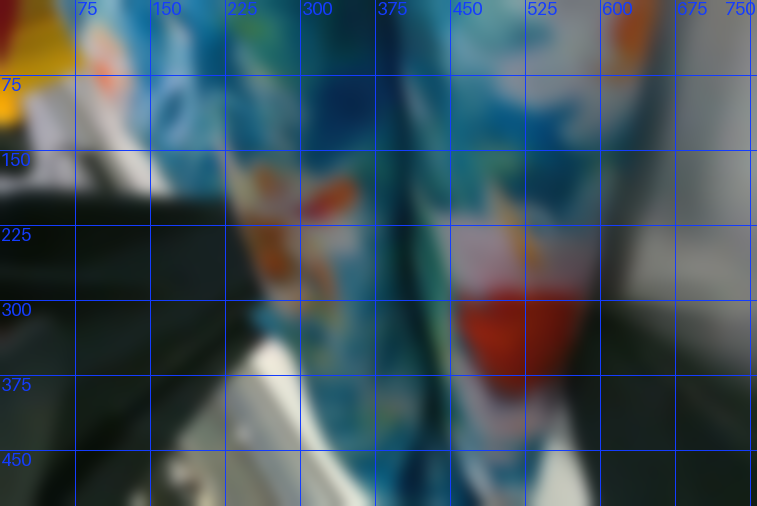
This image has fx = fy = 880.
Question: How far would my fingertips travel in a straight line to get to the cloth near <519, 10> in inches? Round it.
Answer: Roughly 3 inches.

